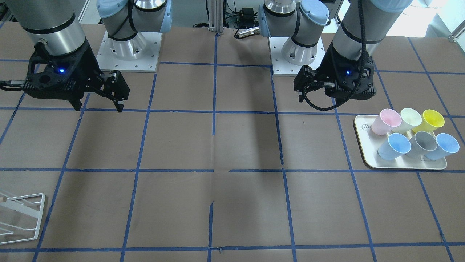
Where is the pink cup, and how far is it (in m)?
(388, 118), 0.934 m
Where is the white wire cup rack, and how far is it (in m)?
(20, 216), 0.744 m
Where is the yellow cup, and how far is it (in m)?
(431, 119), 0.934 m
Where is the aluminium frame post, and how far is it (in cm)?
(216, 7), 109.0 cm
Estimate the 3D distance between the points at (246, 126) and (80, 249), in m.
0.64
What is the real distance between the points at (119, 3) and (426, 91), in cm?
126.5
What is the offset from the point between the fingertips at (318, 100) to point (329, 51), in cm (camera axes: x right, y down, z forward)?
-2.4, -7.9, -13.2
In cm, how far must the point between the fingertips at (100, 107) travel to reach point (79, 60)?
15.9
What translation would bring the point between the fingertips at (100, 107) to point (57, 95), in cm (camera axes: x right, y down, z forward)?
2.1, -0.3, -16.7
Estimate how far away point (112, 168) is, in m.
0.84
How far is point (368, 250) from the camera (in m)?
0.75
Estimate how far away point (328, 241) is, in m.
0.76
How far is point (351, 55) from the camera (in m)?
0.45
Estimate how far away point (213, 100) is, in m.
0.99
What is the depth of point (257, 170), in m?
0.86
